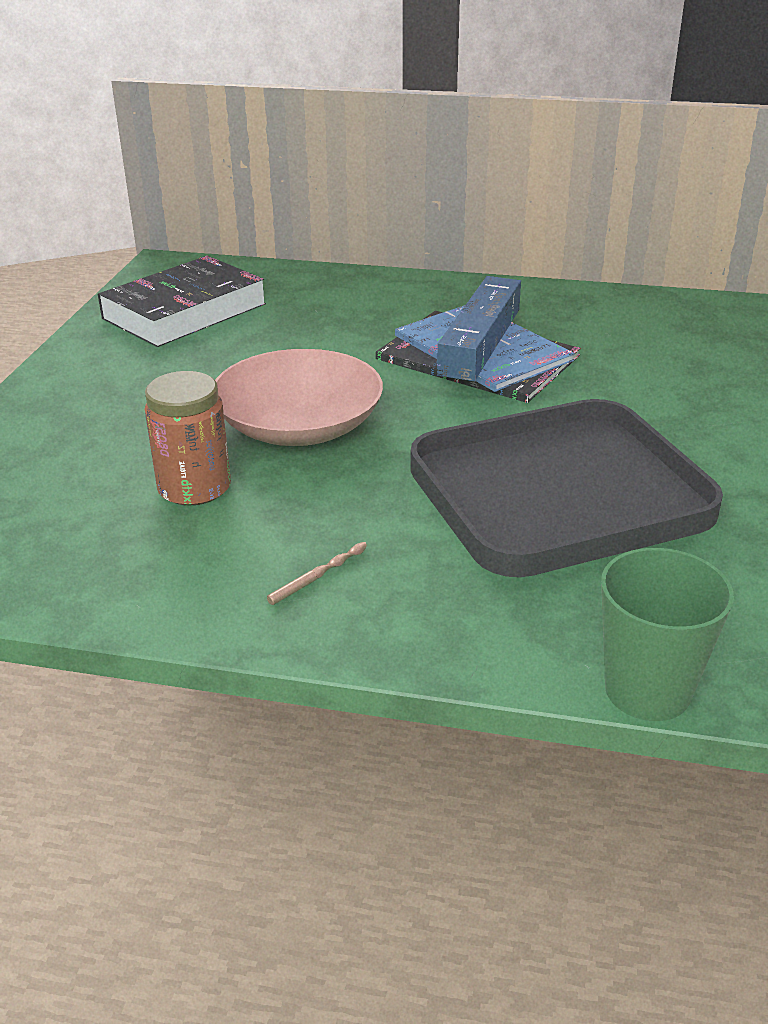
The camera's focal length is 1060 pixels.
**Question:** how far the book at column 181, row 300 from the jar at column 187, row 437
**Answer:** ~0.417 m

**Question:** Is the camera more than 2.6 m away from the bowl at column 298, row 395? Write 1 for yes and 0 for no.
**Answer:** 0

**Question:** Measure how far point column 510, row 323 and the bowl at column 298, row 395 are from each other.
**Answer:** ~0.294 m

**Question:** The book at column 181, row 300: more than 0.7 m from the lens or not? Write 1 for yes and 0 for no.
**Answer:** 1

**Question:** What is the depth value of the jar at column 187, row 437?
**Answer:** ~0.971 m

